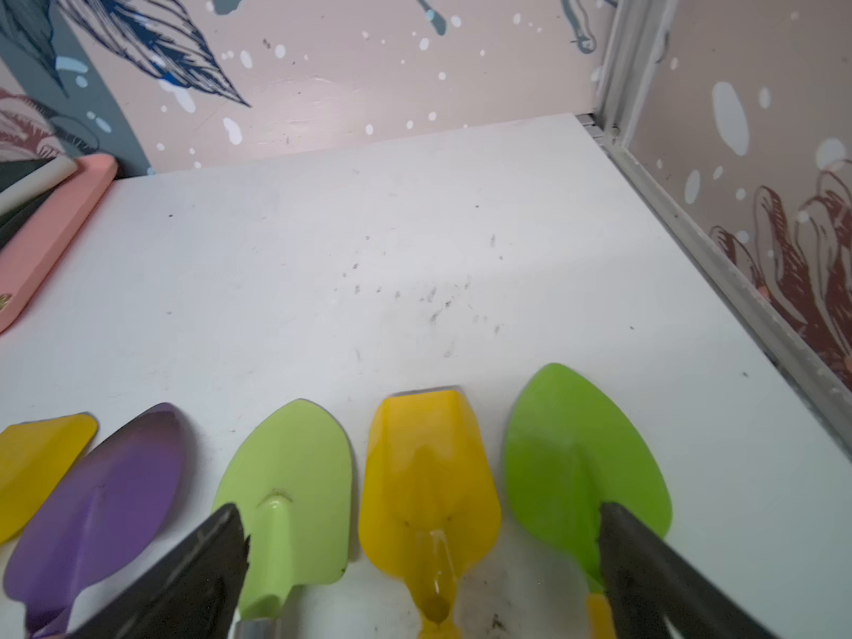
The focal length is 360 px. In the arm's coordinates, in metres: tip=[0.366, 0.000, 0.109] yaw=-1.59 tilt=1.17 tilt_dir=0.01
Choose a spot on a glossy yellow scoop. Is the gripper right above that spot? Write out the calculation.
Glossy yellow scoop: at (432, 509)
Where the gripper would land: (427, 564)
Error right in the image ≈ 0.003 m
Error up in the image ≈ 0.020 m
Image right, in the arm's axes = (cos(yaw), sin(yaw)) = (cos(-1.59), sin(-1.59)) = (-0.019, -1.000)
Image up, in the arm's axes = (-sin(yaw), cos(yaw)) = (1.000, -0.019)
Move = error right × image right + error up × image up = 0.003 × (-0.019, -1.000) + 0.020 × (1.000, -0.019) = (0.020, -0.003) m
Goal = tip + move = (0.366, 0.000) + (0.020, -0.003) = (0.386, -0.003) m
Distance to move = √(0.020² + (-0.003)²) = 0.02022 m
Lined up (within 0.02 m)? 0.02022 ≥ 0.02, so no
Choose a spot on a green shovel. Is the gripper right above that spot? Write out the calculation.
Green shovel: at (581, 462)
Where the gripper would land: (427, 564)
Error right in the image ≈ 0.077 m
Error up in the image ≈ 0.043 m
Image right, in the arm's axes = (cos(yaw), sin(yaw)) = (cos(-1.59), sin(-1.59)) = (-0.019, -1.000)
Image up, in the arm's axes = (-sin(yaw), cos(yaw)) = (1.000, -0.019)
Move = error right × image right + error up × image up = 0.077 × (-0.019, -1.000) + 0.043 × (1.000, -0.019) = (0.042, -0.078) m
Goal = tip + move = (0.366, 0.000) + (0.042, -0.078) = (0.408, -0.078) m
Distance to move = √(0.042² + (-0.078)²) = 0.089 m
Lined up (within 0.02 m)? 0.089 ≥ 0.02, so no
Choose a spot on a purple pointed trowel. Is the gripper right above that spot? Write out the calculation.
Purple pointed trowel: at (98, 520)
Where the gripper would land: (427, 564)
Error right in the image ≈ -0.159 m
Error up in the image ≈ 0.018 m
Image right, in the arm's axes = (cos(yaw), sin(yaw)) = (cos(-1.59), sin(-1.59)) = (-0.019, -1.000)
Image up, in the arm's axes = (-sin(yaw), cos(yaw)) = (1.000, -0.019)
Move = error right × image right + error up × image up = -0.159 × (-0.019, -1.000) + 0.018 × (1.000, -0.019) = (0.021, 0.159) m
Goal = tip + move = (0.366, 0.000) + (0.021, 0.159) = (0.387, 0.159) m
Distance to move = √(0.021² + 0.159²) = 0.160 m
Lined up (within 0.02 m)? 0.160 ≥ 0.02, so no
